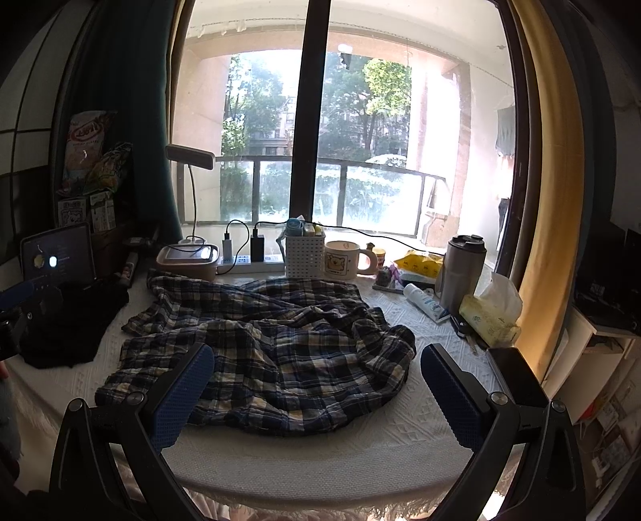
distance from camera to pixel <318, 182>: 207.7 centimeters
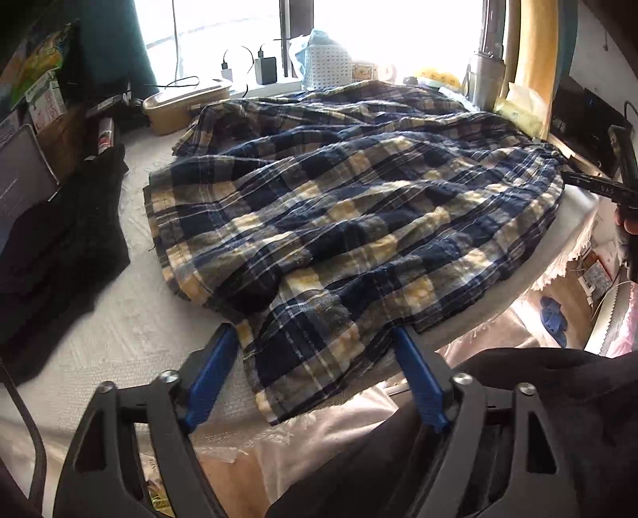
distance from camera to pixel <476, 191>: 14.8 centimeters
